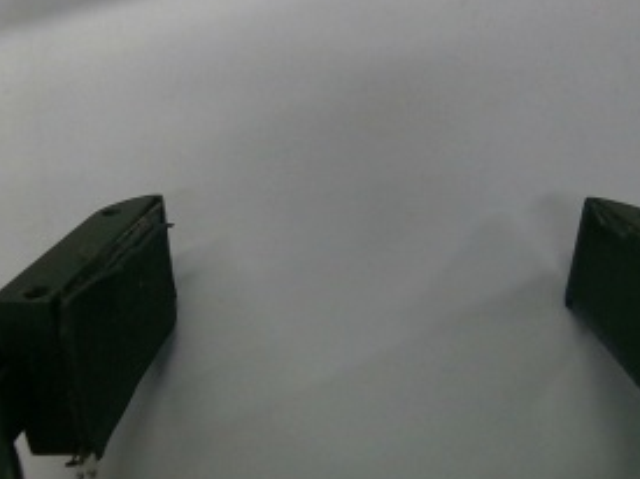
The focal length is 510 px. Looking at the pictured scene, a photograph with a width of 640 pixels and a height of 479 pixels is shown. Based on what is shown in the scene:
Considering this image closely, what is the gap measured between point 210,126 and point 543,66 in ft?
0.296

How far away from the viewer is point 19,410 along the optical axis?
0.066 metres

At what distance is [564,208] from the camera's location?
0.384ft

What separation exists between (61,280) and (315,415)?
2.17 inches

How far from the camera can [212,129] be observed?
12.7cm

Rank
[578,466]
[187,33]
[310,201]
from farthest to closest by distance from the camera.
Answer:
1. [187,33]
2. [310,201]
3. [578,466]

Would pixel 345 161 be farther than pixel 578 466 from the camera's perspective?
Yes

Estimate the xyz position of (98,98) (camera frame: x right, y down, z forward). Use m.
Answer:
(-0.057, -0.036, 0.132)

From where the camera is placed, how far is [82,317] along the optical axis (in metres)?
0.067

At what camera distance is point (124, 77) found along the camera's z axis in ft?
0.440

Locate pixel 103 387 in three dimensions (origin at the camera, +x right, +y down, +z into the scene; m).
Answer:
(-0.030, 0.021, 0.072)

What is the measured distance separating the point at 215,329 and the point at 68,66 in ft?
0.276

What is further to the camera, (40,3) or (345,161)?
(40,3)

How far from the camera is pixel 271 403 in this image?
10.1 centimetres

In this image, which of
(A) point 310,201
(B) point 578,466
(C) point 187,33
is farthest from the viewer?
(C) point 187,33

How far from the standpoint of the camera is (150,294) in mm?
86

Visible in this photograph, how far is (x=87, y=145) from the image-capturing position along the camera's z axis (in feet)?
0.413

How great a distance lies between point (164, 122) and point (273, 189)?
34mm

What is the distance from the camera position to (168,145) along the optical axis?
0.412ft

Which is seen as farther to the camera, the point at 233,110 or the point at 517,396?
the point at 233,110

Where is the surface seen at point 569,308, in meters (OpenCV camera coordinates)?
(0.054, 0.015, 0.108)

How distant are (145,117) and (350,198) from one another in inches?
2.22
